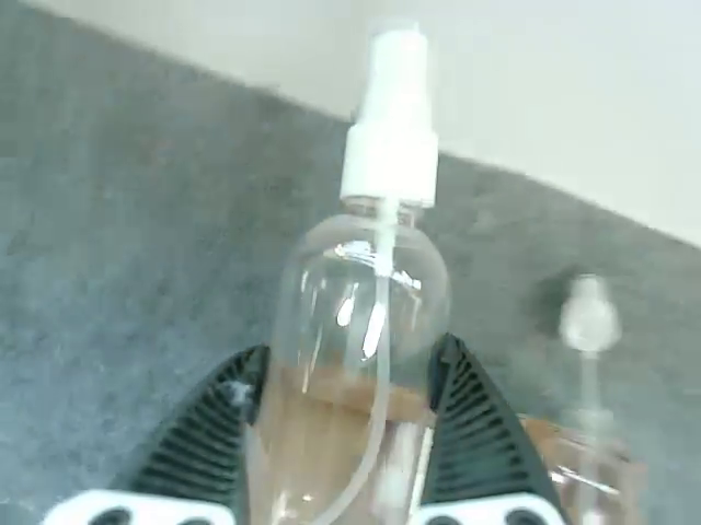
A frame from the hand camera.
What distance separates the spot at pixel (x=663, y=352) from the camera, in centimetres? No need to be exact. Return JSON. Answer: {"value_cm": 26}
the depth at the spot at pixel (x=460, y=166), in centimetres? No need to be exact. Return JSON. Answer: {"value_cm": 31}
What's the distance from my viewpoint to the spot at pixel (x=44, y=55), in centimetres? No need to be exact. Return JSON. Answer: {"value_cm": 34}
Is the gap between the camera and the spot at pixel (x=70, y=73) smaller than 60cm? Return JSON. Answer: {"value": true}
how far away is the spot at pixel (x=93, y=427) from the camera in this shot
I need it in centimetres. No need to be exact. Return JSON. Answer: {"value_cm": 23}
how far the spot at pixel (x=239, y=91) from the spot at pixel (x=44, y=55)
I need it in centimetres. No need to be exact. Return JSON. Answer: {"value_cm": 14}
